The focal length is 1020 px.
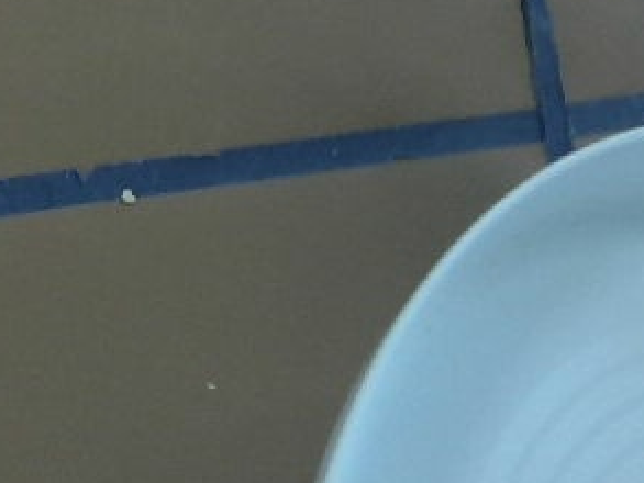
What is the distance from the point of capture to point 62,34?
0.261 meters

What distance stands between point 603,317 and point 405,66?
0.366ft

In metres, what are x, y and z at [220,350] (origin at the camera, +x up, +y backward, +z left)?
(-0.028, -0.263, 0.026)

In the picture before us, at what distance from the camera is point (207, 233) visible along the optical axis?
26.6cm

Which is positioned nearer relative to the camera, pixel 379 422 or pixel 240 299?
pixel 379 422

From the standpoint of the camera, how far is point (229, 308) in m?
0.264

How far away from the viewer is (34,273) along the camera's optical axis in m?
0.253

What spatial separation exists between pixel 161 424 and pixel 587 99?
0.151 metres

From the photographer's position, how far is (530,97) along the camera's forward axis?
296 millimetres

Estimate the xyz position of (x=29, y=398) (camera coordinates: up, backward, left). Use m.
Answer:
(-0.039, -0.250, 0.072)

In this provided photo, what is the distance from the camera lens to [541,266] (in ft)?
0.622

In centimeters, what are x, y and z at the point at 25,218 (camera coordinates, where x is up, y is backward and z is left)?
(0.6, -25.4, 7.5)

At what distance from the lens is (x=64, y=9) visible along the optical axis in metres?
0.262

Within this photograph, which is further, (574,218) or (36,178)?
(36,178)

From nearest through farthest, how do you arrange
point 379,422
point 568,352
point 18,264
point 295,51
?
1. point 379,422
2. point 568,352
3. point 18,264
4. point 295,51

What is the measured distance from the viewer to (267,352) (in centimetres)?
26.6

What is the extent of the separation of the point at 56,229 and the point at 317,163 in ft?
0.235

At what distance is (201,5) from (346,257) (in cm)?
7.9

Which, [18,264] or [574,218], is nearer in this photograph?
[574,218]

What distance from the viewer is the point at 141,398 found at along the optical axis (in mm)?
257

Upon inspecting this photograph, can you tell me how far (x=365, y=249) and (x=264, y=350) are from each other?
3.9cm

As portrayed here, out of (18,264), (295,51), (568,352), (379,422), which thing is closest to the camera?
(379,422)

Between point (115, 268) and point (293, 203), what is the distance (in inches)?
1.98
